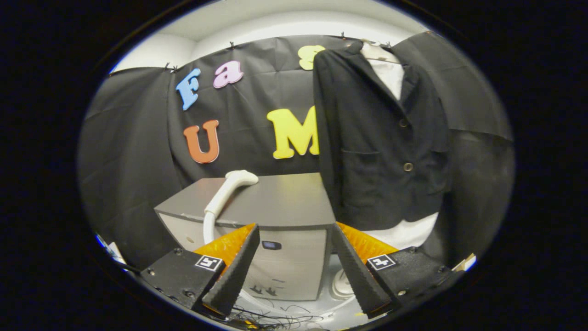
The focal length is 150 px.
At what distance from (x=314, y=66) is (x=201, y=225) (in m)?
0.58

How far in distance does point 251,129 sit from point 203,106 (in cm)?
39.6

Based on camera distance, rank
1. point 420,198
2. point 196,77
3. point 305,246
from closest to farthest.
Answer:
1. point 305,246
2. point 420,198
3. point 196,77

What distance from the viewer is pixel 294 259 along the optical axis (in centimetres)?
28.9

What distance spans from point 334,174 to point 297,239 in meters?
0.21

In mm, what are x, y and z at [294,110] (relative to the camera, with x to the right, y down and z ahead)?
(-21, -358, 743)

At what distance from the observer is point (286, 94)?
714 millimetres

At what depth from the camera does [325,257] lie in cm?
28.1

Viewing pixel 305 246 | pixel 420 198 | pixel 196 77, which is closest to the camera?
pixel 305 246

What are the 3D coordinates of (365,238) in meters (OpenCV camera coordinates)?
(0.057, 0.068, 0.102)

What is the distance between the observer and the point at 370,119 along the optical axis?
29.4cm

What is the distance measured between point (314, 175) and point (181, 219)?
17.44 inches

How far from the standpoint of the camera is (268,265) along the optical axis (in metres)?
0.30

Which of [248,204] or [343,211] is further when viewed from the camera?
[343,211]

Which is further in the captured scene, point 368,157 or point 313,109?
point 313,109

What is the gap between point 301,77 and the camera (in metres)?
0.68

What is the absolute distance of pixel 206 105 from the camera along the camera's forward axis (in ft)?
2.32

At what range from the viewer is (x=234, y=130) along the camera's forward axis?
0.77m

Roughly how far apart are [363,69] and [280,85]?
0.56 meters

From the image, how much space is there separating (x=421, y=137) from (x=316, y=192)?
34.5 cm

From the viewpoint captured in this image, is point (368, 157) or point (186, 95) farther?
point (186, 95)

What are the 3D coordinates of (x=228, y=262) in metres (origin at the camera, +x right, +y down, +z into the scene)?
(-0.047, 0.072, 0.070)

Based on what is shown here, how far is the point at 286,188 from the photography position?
1.381 ft
